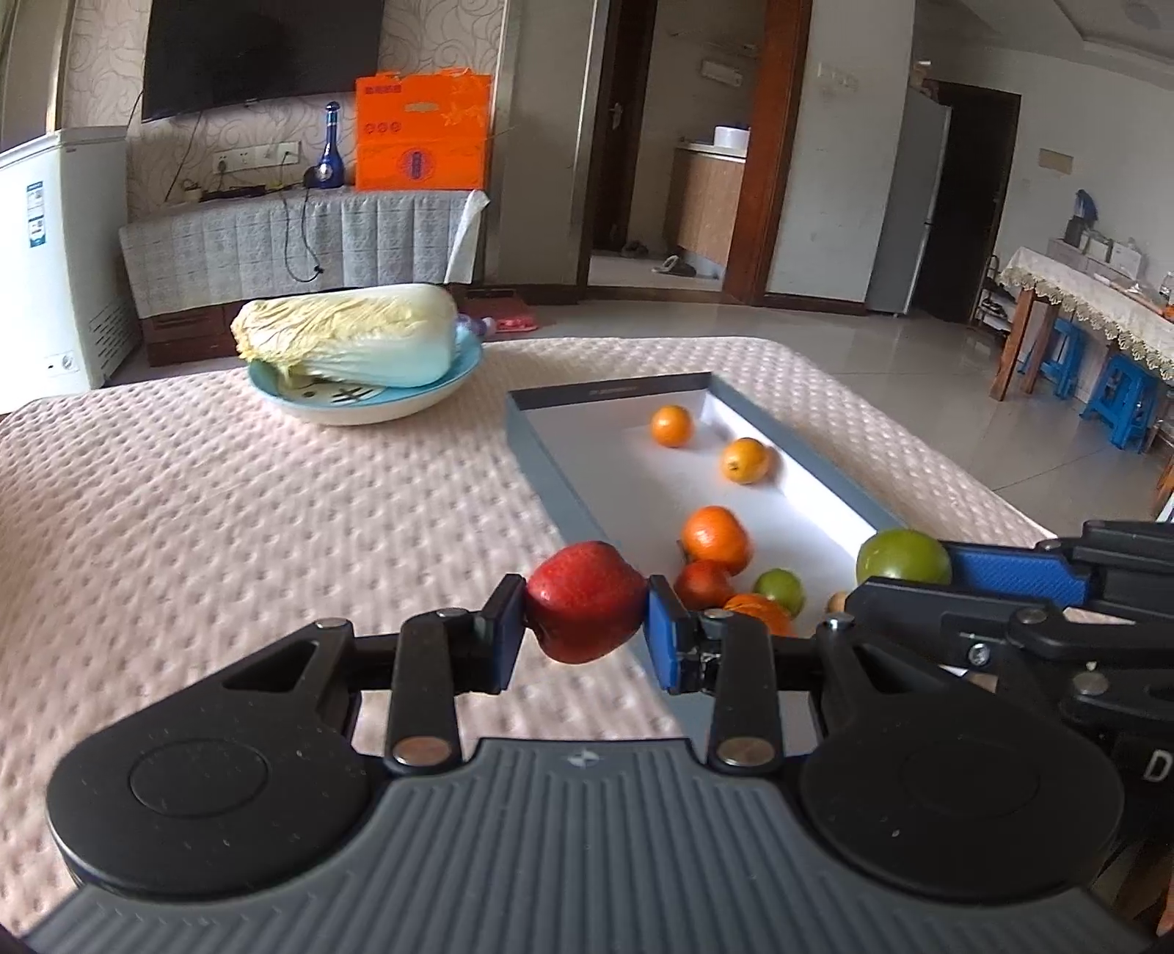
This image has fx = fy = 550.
### Would the cabbage need a longer hook than the red apple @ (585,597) to pull it in to the camera? Format: JSON
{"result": "yes"}

### If someone claimed the cabbage is larger than the red apple, would they be in error? Format: JSON
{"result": "no"}

### Moving the red apple only sideways to close the gap with the cabbage, does it go left or right? Format: JSON
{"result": "left"}

### Photographed from the same distance, which would take up fewer pixels in the image, the cabbage or the red apple? Format: JSON
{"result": "the red apple"}

### Nudging the cabbage so it sits nearer the image's vertical centre line means moving it which way, left or right? Format: JSON
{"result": "right"}

### If both were the same real size, which would look bigger in the photo: the cabbage or the red apple? Format: JSON
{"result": "the red apple"}

